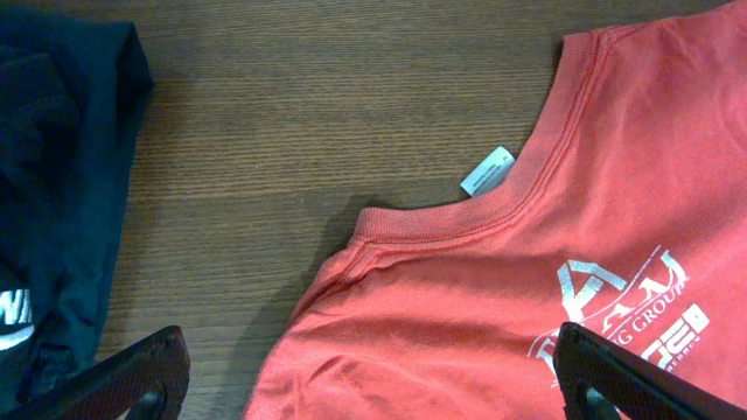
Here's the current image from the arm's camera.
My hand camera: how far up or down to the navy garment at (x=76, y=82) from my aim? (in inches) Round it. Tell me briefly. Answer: 2 inches up in the wrist view.
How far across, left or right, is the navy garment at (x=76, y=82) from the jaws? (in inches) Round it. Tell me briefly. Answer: It comes to 5 inches to the left.
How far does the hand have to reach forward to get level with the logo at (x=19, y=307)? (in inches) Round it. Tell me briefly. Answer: Looks like 2 inches.
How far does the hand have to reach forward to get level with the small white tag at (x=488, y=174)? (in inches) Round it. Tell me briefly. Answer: Around 5 inches to go.
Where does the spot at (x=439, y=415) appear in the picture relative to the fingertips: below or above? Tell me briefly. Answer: The spot at (x=439, y=415) appears below the fingertips in the picture.
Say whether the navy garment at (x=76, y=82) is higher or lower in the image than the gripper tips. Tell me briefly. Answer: The navy garment at (x=76, y=82) is higher in the image.
